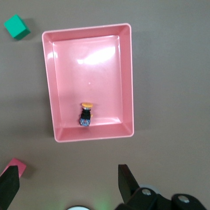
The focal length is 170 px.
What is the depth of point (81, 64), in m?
0.563
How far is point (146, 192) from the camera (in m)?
0.102
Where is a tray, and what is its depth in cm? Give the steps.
Position in the image: (130, 78)
Edge pixels: (85, 27), (96, 139)
Apparent span = √((96 − 85)² + (139 − 27)²) = 113 px
True span ≈ 32.6 cm
Depth = focal length × true span / apparent span = 170 × 32.6 / 113 = 49.0 cm
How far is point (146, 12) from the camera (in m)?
0.524
